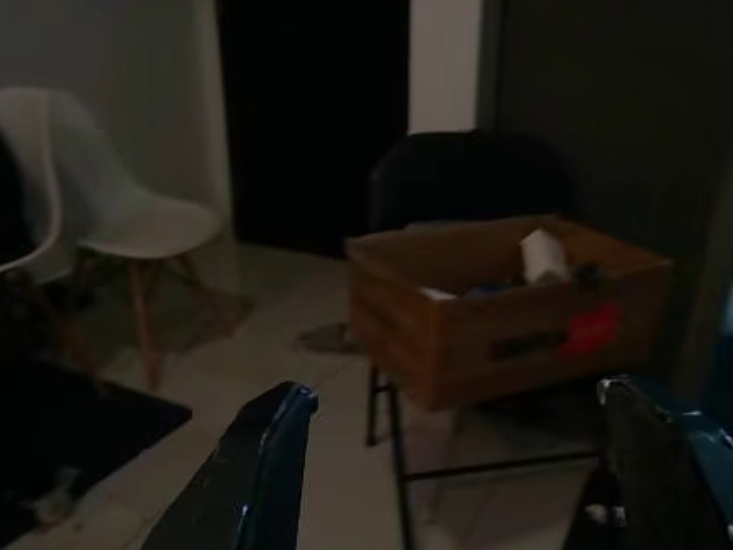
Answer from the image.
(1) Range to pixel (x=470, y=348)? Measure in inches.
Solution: 35.7 inches.
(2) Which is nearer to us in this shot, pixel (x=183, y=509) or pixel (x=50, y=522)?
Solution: Pixel (x=183, y=509).
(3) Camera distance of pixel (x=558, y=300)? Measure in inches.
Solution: 36.1 inches.
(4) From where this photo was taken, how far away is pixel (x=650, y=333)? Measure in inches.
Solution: 40.2 inches.
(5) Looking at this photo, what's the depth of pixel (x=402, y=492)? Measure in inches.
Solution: 44.9 inches.
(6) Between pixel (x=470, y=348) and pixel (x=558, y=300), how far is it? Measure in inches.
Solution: 5.5 inches.
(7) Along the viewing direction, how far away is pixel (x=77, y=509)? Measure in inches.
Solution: 51.4 inches.
